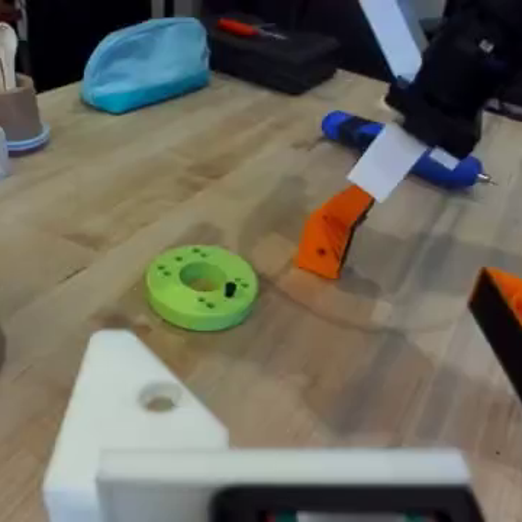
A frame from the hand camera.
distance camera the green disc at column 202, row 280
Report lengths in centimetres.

43.7

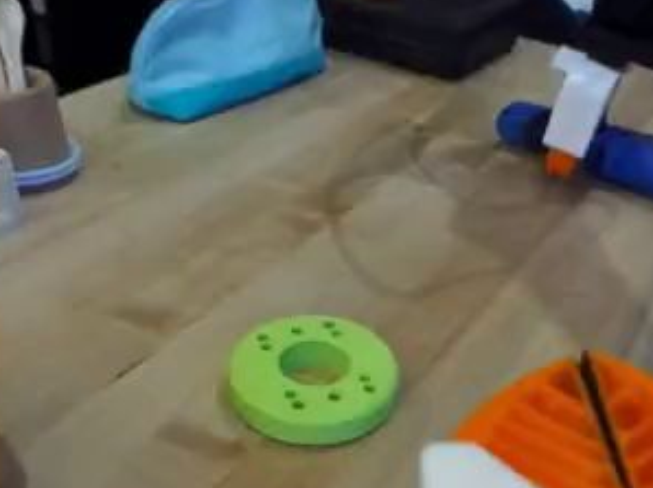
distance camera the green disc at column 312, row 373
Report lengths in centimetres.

43.2

